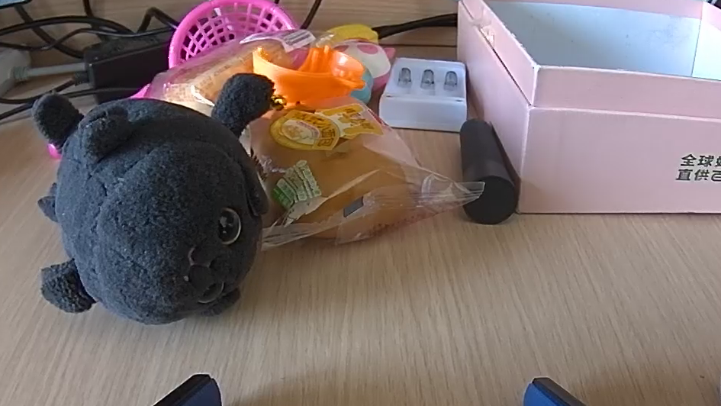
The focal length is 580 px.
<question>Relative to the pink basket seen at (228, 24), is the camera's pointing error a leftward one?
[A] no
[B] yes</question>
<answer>A</answer>
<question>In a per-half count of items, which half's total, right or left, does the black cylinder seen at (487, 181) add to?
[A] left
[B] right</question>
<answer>B</answer>
